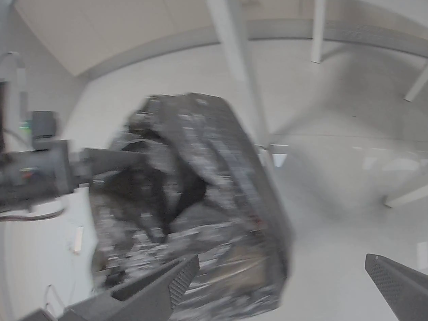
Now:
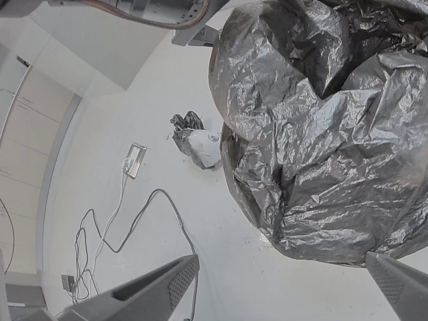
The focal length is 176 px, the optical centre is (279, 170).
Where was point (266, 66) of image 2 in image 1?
[111, 236]
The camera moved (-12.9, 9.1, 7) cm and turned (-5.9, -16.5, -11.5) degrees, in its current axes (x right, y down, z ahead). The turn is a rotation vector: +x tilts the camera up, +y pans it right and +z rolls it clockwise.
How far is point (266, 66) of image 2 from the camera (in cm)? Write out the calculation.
Same point in image 1: (111, 236)
Lens distortion: too large to triangulate
Depth by eye ≈ 11.0 cm
